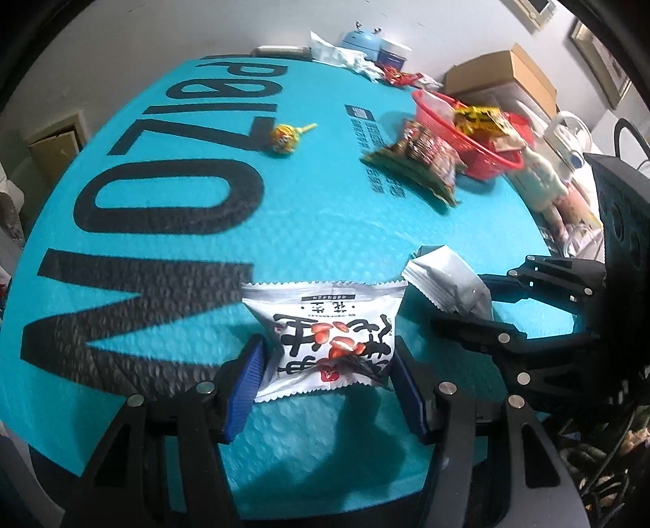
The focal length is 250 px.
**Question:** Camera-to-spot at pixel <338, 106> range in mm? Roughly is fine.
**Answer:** 275 millimeters.

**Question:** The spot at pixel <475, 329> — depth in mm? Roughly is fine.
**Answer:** I'd estimate 121 millimeters.

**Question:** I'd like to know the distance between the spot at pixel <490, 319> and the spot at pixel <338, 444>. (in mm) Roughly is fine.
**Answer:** 115 millimeters or so.

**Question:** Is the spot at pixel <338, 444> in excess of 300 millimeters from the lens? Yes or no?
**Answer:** no

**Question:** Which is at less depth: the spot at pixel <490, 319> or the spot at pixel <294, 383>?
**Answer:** The spot at pixel <294, 383> is nearer.

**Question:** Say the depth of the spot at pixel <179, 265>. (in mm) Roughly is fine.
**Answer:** Maybe 132 millimeters.

